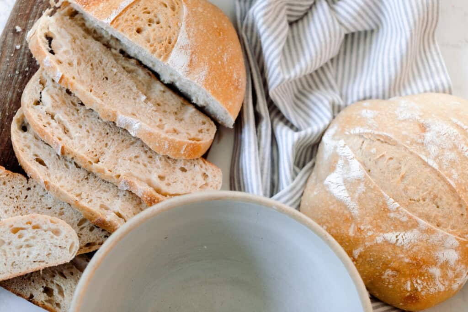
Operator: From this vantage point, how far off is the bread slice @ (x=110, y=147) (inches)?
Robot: Roughly 21.2 inches from the viewpoint.
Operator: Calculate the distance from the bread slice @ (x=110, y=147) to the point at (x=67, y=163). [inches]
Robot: I get 1.5 inches.
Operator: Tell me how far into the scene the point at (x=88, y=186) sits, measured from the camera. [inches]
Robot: Close to 21.1 inches.
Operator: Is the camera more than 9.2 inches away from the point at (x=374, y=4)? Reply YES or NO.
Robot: YES
